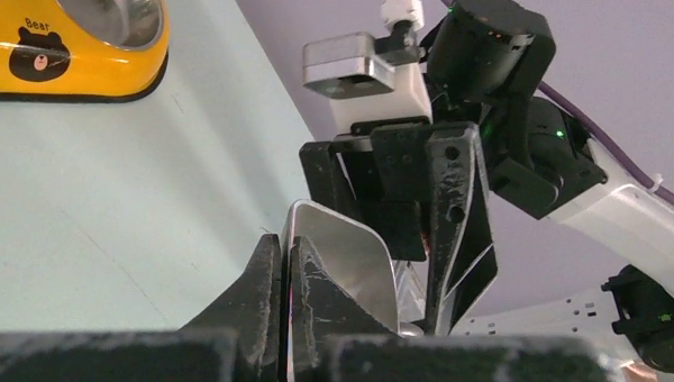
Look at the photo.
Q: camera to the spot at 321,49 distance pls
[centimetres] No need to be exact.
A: 26
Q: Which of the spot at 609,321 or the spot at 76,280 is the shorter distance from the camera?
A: spot at 76,280
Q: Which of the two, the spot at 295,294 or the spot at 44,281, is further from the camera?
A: spot at 44,281
